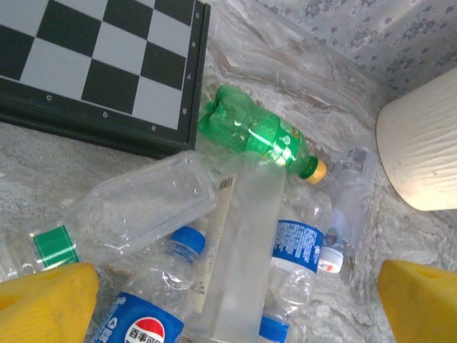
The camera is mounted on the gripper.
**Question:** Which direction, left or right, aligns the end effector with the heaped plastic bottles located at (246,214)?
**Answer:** Right, that's it.

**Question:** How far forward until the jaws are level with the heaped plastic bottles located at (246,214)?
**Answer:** Approximately 0.145 m.

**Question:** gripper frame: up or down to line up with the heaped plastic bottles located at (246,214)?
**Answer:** Move the gripper down.

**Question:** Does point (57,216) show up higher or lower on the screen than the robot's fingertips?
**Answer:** Point (57,216) is higher in the 2D image.

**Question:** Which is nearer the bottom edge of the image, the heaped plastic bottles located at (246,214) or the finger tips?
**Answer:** The finger tips are closer to the bottom edge than the heaped plastic bottles located at (246,214).

